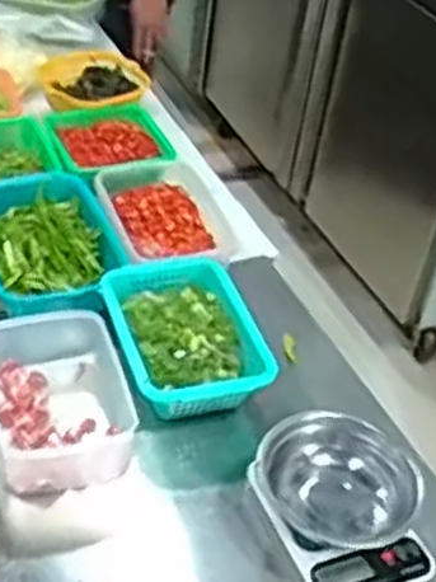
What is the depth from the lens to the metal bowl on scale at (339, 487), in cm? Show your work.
Edge pixels: (256, 478), (423, 479)
Actual size across the line of sight ≈ 16.9 cm
Apparent size = √((423 - 256)² + (479 - 478)²) = 167 px
Focal length ≈ 880 px
Distance = focal length × actual size / apparent size = 880 × 16.9 / 167 = 89.1 cm
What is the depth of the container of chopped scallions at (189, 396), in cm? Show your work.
Edge pixels: (155, 261), (221, 410)
Actual size across the line of sight ≈ 19.4 cm
Apparent size = √((221 - 155)² + (410 - 261)²) = 163 px
Distance = focal length × actual size / apparent size = 880 × 19.4 / 163 = 104.7 cm
